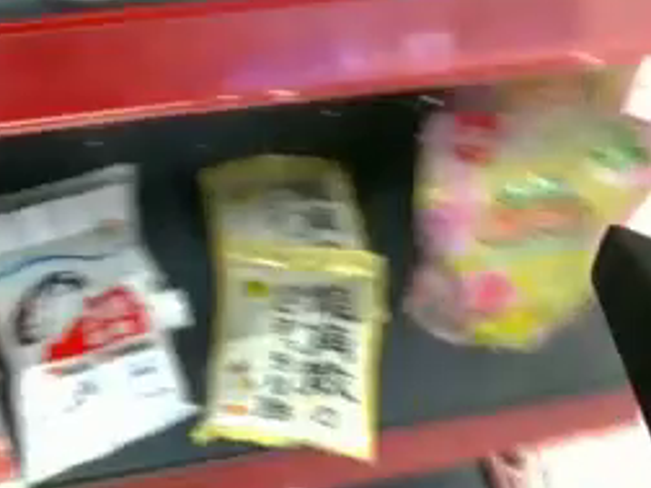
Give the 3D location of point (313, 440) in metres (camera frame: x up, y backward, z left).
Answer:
(-0.148, -0.634, 0.011)

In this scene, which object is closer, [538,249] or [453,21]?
[453,21]

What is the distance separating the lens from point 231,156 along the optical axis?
801 millimetres

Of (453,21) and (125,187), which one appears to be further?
(125,187)

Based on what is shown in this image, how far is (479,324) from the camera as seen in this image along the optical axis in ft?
2.341

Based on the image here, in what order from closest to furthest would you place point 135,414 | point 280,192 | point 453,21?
point 453,21
point 135,414
point 280,192

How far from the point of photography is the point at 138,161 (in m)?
0.769

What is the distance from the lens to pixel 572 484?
43.38 inches

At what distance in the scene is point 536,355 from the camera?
0.742m

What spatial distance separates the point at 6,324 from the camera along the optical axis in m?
0.632

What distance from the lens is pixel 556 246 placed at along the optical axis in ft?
2.223

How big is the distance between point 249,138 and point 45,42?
0.504m

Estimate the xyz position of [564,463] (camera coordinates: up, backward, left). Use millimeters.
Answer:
(-283, -1127, -298)

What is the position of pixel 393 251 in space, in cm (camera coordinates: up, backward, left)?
(-0.9, -78.0, -5.8)

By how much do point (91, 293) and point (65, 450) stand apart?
0.125 meters

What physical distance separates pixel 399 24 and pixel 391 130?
503mm

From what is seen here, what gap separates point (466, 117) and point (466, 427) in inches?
9.76

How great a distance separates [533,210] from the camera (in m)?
0.652

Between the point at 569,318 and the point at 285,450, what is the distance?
28.2 cm

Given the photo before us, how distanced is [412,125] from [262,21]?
1.754 ft

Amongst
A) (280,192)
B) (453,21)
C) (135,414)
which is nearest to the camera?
(453,21)

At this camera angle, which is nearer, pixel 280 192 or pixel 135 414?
pixel 135 414

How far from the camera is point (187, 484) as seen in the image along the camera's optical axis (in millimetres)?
627
